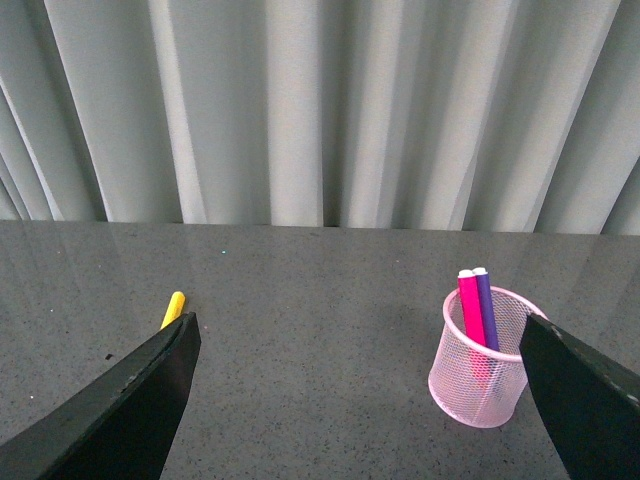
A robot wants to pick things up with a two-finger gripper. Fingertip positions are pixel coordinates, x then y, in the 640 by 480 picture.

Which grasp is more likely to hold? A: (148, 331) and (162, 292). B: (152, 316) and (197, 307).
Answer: B

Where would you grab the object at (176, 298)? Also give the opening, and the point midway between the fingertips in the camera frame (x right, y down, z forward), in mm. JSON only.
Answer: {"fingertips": [[162, 310], [190, 310]], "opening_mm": 33, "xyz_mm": [-169, 76, 468]}

